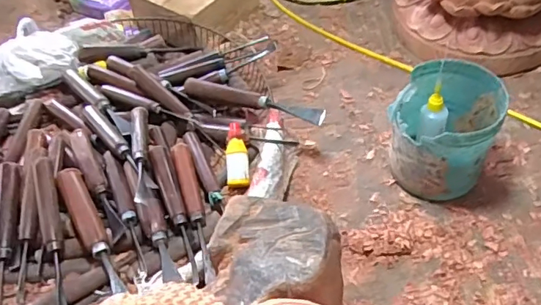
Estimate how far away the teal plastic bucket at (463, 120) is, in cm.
56.6
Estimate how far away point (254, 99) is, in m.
0.604
